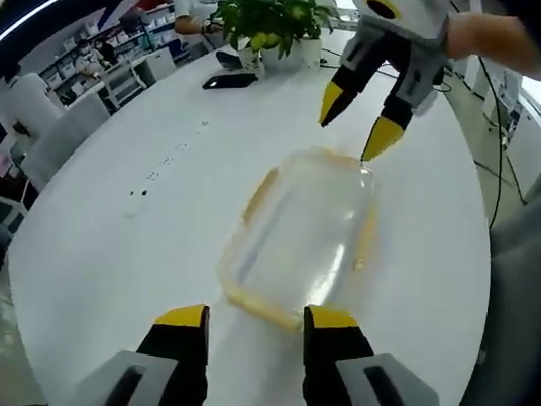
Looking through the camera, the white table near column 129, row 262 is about 25 centimetres away.
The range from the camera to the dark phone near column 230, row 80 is 58 centimetres.
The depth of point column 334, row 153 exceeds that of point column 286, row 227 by 7 centimetres.
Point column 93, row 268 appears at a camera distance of 25 centimetres.
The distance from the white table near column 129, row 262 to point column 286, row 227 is 23 centimetres.
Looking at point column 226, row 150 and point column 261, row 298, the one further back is point column 226, row 150.
